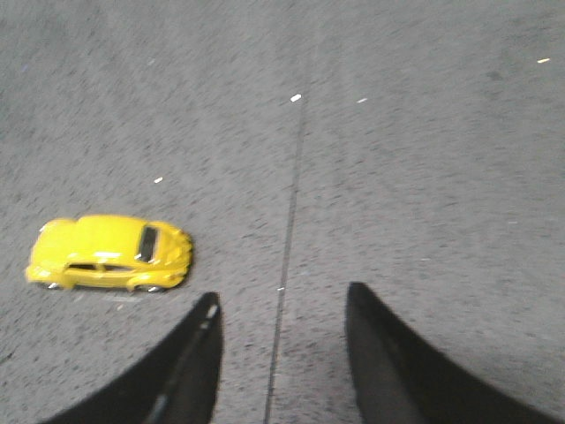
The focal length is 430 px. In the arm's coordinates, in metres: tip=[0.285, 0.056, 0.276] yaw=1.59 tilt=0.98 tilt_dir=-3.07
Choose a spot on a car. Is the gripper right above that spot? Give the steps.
Car: at (94, 251)
Going straight down, the gripper lands: below the picture
Error right in the picture ≈ -0.132 m
Error up in the picture ≈ 0.096 m
Picture right, in the arm's axes = (cos(yaw), sin(yaw)) = (cos(1.59), sin(1.59)) = (-0.019, 1.000)
Picture up, in the arm's axes = (-sin(yaw), cos(yaw)) = (-1.000, -0.019)
Move = error right × picture right + error up × picture up = -0.132 × (-0.019, 1.000) + 0.096 × (-1.000, -0.019) = (-0.093, -0.134) m
New position = tip + move = (0.285, 0.056) + (-0.093, -0.134) = (0.192, -0.078) m
Length of the move = √((-0.093)² + (-0.134)²) = 0.163 m
Lined up (within 0.02 m)? 0.163 ≥ 0.02, so no
